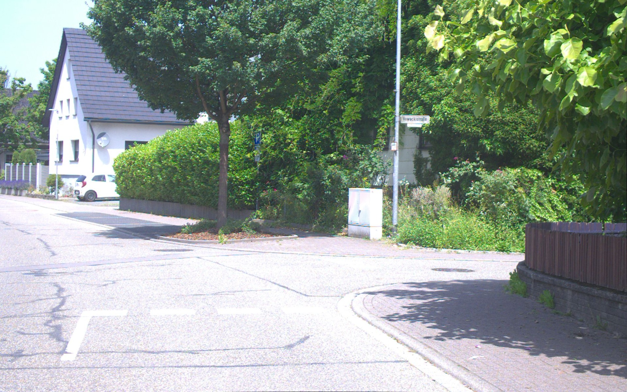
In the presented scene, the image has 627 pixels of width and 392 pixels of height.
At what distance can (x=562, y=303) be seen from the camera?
484 inches

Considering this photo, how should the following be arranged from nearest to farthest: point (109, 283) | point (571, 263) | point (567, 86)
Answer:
point (567, 86), point (571, 263), point (109, 283)

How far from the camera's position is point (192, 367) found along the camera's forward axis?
29.5 feet

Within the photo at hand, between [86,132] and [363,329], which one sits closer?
[363,329]

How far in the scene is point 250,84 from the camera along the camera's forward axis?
24006mm

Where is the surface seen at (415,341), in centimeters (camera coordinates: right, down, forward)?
(95, 136, 1022)

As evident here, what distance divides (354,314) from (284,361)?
3.40m

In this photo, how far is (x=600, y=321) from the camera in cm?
1101

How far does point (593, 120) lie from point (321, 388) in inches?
131

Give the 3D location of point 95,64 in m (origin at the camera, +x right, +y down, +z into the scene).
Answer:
(-12.34, -7.24, 64.01)

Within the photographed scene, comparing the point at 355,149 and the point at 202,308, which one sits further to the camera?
the point at 355,149

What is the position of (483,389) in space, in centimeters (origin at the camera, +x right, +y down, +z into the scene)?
(124, 141, 806)

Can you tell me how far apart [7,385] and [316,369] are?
7.87 feet

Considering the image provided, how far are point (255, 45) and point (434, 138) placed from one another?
23.9ft

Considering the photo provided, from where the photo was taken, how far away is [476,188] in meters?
25.8

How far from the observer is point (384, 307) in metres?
13.0

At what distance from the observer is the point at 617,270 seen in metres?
10.8

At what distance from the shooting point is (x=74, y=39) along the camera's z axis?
6589 centimetres

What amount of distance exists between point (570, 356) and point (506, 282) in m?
7.03

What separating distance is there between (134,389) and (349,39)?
17.2m

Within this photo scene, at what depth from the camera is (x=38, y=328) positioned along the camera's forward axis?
11.4m

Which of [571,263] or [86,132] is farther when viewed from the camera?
[86,132]

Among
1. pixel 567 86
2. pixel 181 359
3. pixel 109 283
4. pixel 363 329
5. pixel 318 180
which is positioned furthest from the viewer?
pixel 318 180
